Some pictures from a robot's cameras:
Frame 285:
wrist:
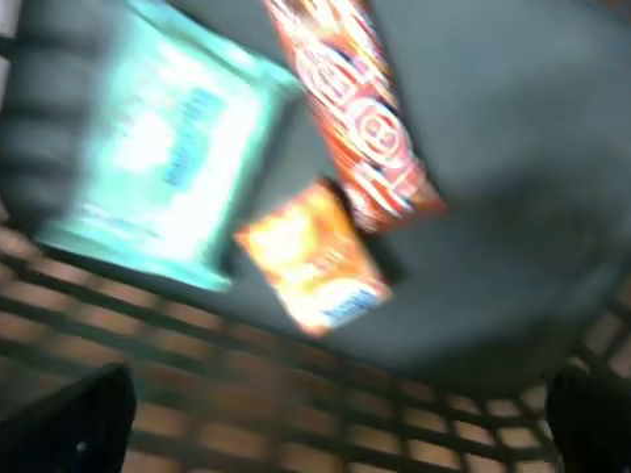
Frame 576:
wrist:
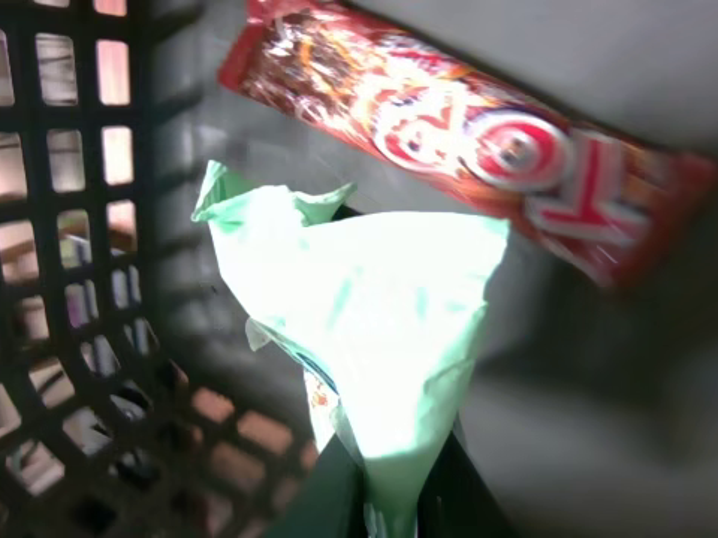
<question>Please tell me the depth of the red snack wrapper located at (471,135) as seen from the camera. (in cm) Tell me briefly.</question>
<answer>16.2cm from the camera.</answer>
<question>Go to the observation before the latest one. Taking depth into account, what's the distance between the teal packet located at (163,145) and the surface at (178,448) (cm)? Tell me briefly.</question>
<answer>Estimated: 14.0cm.</answer>
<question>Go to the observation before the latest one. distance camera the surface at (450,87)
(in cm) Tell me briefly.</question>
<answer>It's 22.8cm away.</answer>
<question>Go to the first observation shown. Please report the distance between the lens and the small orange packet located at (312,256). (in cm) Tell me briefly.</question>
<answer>I'd estimate 23.0cm.</answer>
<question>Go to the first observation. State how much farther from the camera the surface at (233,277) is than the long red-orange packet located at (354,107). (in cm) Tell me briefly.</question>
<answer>Something like 4.3cm.</answer>
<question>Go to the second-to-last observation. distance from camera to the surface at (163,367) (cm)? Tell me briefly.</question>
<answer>The surface at (163,367) sits about 20.8cm away.</answer>
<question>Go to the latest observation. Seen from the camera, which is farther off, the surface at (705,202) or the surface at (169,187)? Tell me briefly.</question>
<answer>The farther one is the surface at (169,187).</answer>
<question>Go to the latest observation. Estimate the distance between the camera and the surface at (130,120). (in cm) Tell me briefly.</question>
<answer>23.3cm from the camera.</answer>
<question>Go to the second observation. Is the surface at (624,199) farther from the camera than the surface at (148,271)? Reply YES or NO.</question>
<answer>NO.</answer>
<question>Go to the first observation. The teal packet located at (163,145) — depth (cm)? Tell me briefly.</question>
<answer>Roughly 21.6cm from the viewpoint.</answer>
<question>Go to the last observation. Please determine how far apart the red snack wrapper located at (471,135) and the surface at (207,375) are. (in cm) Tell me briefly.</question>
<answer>19.6cm or so.</answer>
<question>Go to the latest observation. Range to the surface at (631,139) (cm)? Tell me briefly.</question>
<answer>Close to 16.0cm.</answer>
